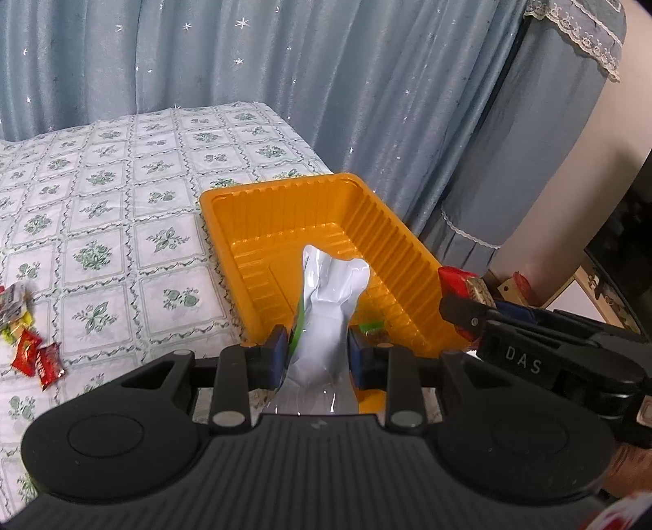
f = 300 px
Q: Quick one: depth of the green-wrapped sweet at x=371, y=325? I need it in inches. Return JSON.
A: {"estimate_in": 12.1}
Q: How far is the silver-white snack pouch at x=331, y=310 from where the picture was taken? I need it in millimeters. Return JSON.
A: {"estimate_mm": 151}
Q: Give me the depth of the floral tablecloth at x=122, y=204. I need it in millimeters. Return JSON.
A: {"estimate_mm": 358}
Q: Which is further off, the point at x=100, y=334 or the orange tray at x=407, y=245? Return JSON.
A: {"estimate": "orange tray at x=407, y=245"}
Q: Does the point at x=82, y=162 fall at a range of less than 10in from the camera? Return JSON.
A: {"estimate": false}
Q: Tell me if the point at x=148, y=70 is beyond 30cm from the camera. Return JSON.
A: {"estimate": true}
